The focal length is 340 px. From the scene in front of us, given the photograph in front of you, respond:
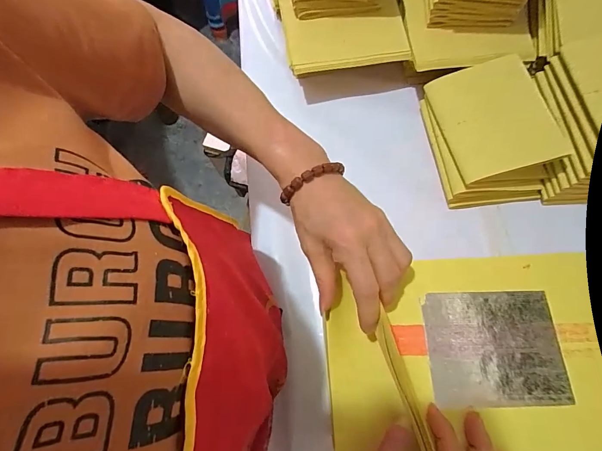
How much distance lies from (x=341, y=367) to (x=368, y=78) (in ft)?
1.41

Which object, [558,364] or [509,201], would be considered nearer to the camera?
[558,364]

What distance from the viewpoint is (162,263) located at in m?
0.16

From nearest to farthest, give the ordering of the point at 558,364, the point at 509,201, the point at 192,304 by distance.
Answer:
the point at 192,304 → the point at 558,364 → the point at 509,201

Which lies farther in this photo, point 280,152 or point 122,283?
point 280,152

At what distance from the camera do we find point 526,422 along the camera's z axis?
0.856 feet

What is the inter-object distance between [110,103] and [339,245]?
18.2 centimetres

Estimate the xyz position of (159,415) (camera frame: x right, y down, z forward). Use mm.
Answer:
(-60, 80, 146)

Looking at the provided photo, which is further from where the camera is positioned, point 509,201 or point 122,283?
point 509,201

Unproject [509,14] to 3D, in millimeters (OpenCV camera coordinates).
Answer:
(275, -278, 455)

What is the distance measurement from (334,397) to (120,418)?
0.19m

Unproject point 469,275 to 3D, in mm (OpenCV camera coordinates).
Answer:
(148, 44, 303)

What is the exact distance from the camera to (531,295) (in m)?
0.30

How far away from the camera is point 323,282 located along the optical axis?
0.28m

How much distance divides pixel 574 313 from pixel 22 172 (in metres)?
0.38

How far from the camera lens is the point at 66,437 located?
12.2 centimetres

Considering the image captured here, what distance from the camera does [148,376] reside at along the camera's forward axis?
145 mm

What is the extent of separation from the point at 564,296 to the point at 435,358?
0.12 meters

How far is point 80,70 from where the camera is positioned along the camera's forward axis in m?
0.20

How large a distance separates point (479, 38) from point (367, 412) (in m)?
0.48

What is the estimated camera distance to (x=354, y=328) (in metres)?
0.29

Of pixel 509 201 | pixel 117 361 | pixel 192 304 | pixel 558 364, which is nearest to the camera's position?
pixel 117 361

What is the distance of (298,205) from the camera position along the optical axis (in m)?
0.27
